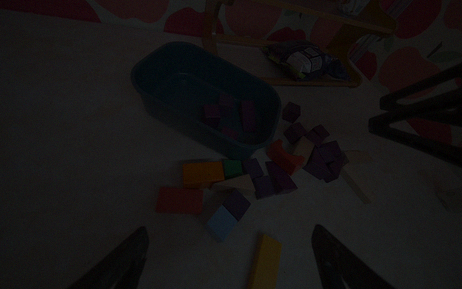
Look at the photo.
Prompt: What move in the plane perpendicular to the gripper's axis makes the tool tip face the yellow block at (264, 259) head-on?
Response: 4.7 centimeters right, 13.5 centimeters down.

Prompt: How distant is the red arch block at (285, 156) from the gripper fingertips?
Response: 21.2 centimeters.

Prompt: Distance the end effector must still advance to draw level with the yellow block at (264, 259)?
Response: 6.0 centimeters.

